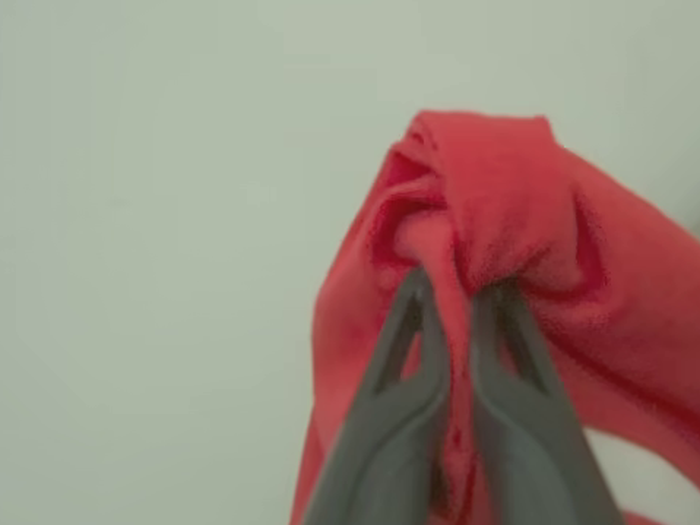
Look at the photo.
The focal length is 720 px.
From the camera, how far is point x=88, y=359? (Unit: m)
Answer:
0.537
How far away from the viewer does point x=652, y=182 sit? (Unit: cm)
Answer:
76.4
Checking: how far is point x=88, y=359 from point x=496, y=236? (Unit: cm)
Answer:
49.2
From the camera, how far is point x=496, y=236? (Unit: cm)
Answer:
9.1
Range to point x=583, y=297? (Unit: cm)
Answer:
9.7
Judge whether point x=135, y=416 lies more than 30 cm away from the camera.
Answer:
Yes
